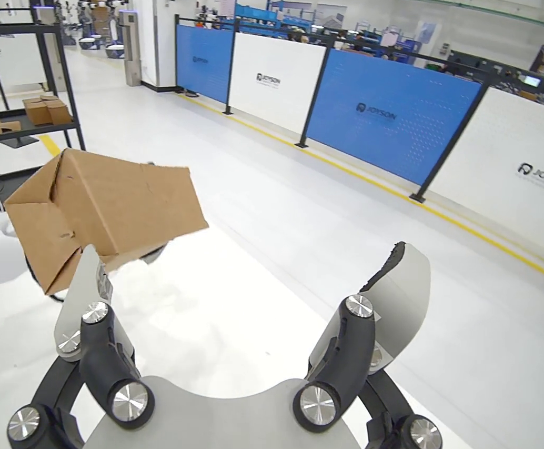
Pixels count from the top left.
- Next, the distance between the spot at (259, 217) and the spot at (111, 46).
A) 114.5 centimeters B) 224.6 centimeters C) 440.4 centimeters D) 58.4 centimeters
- C) 440.4 centimeters
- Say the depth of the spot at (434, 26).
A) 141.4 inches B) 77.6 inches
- A) 141.4 inches
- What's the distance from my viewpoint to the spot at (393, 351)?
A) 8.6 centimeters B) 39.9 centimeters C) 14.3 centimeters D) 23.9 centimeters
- A) 8.6 centimeters
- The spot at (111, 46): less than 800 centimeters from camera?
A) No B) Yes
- B) Yes
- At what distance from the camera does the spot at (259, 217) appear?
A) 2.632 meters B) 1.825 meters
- B) 1.825 meters
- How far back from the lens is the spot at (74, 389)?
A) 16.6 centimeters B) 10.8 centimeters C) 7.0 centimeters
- C) 7.0 centimeters
